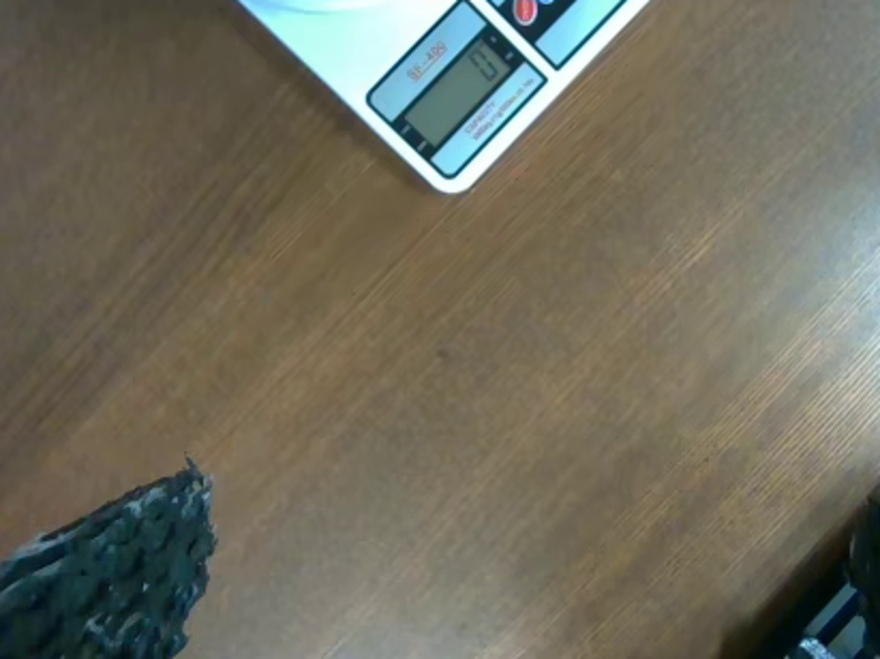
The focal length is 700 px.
Operator: In the wrist view, how should the gripper be shifted to sit in line with the white scale near (450, 50)? Measure in centimeters. Digits only. Positive means right and down.
Robot: [-4.4, -2.4]
Operator: What forward advance puts the fingertips level with the white scale near (450, 50)? Measure in centimeters. Digits only.
Robot: 26.8
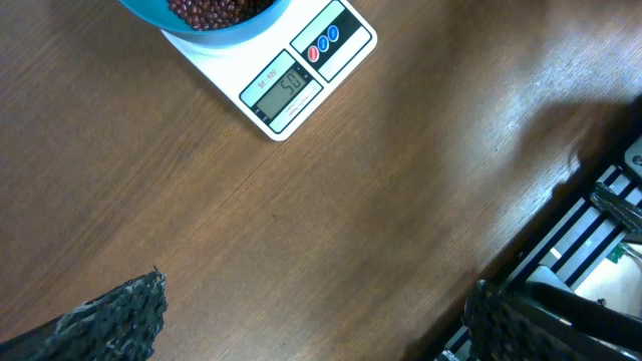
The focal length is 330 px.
Operator: In the wrist view, how should the gripper be shifted to sit in line with the white scale near (277, 73)? Measure in centimeters. Digits only. Use signs: + is right and down.
Robot: [-4.4, -2.6]
Operator: What forward advance puts the fingertips level with the white scale near (277, 73)? Measure in centimeters. Digits only.
Robot: 26.8
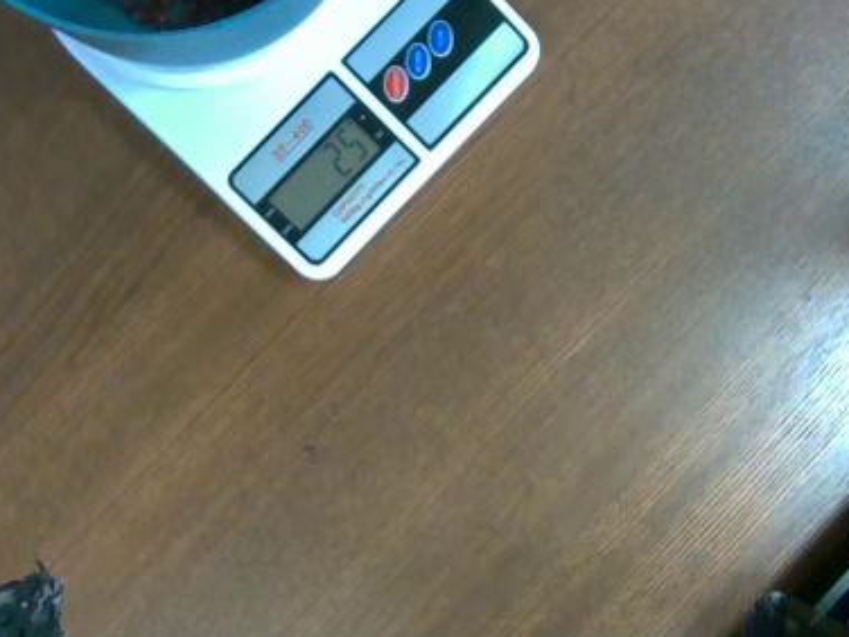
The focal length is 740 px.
Operator: In the wrist view, how should the gripper be shifted to sit in line with the white scale near (314, 141)? Measure in centimeters. Digits only. Use signs: + is right and down.
Robot: [-4.4, -2.0]
Operator: What forward advance puts the fingertips level with the white scale near (314, 141)? Measure in centimeters. Digits only.
Robot: 26.6
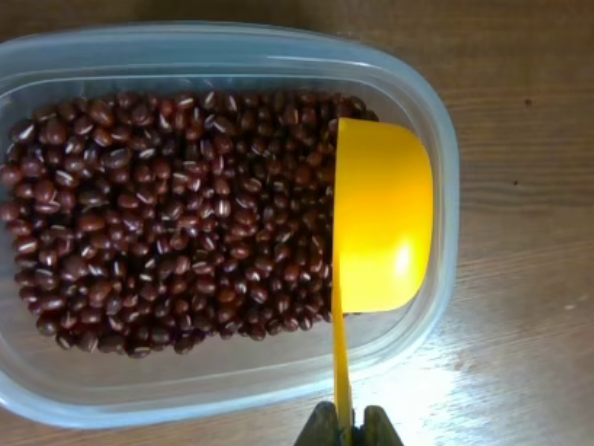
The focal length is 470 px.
Operator: What forward advance puts the fingertips level with the bowl near (67, 388)? Measure in centimeters. Digits only.
Robot: 9.6
